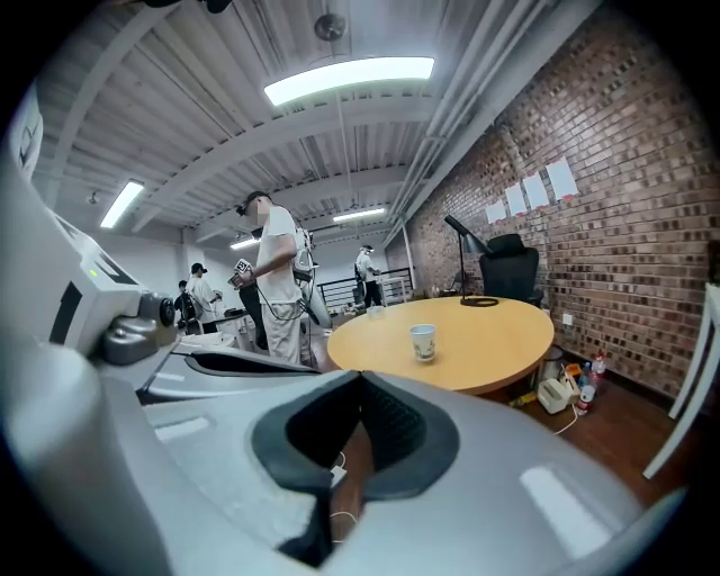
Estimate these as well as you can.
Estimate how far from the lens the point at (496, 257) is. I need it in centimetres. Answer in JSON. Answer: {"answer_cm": 122.3}
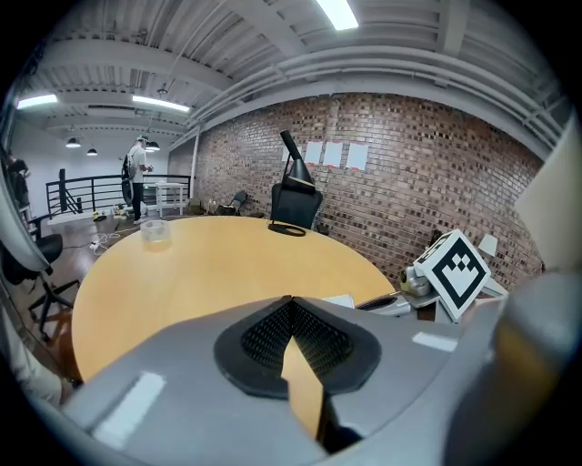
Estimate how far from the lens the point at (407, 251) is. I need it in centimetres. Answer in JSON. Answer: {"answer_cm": 124.7}
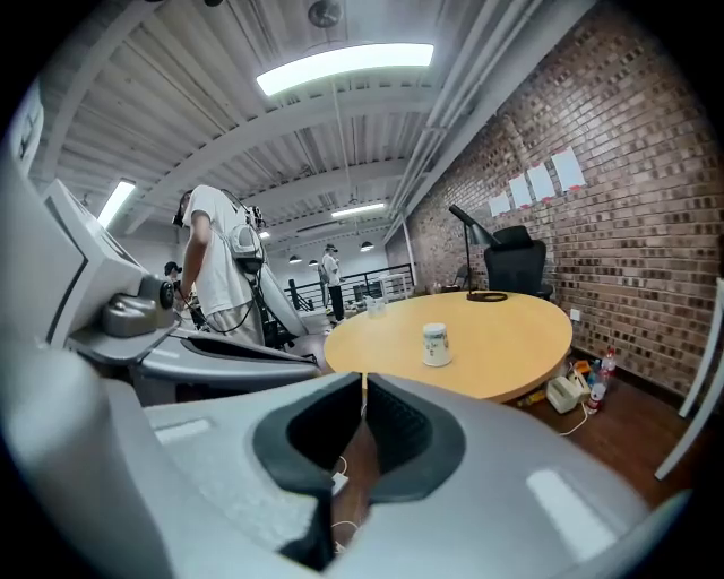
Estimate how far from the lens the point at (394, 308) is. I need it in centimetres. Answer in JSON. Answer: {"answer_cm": 105.0}
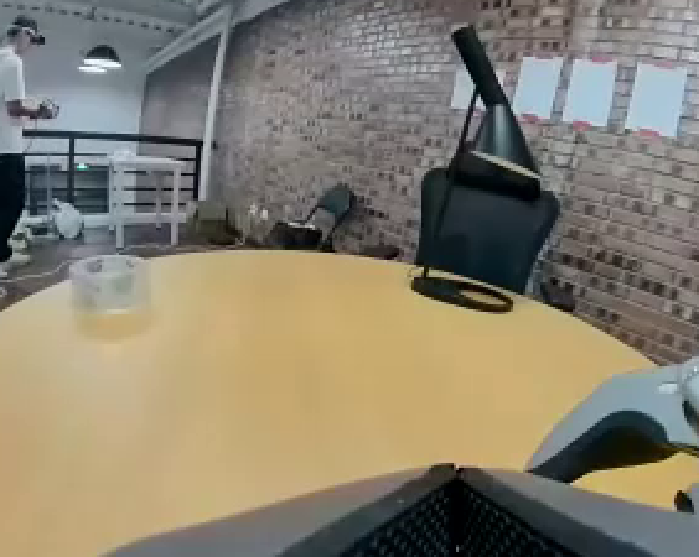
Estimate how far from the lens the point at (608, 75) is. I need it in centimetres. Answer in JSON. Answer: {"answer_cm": 125.3}
